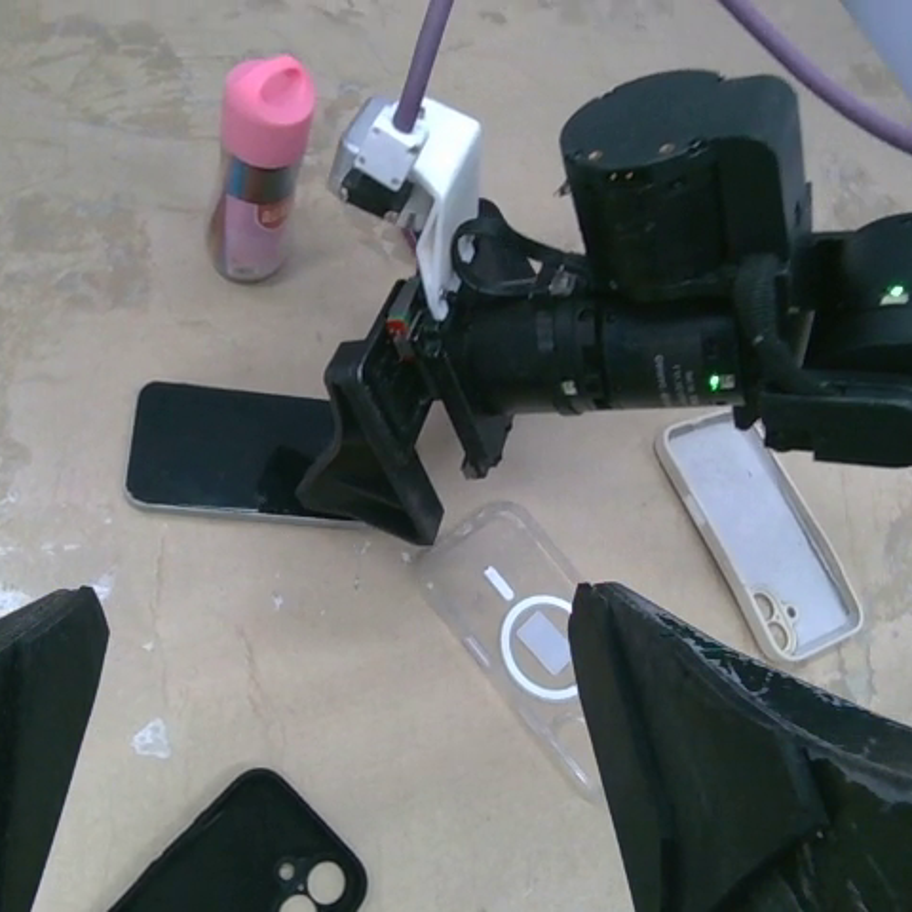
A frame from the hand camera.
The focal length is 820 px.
**Question:** How far into the scene is the phone seen at (227, 445), counting from the camera? In millimeters, please.
**Answer:** 420

**Question:** How much is the width of the small pink bottle? In millimeters, please.
**Answer:** 37

**Question:** How far from the camera would you say the small pink bottle is? In millimeters, please.
**Answer:** 365

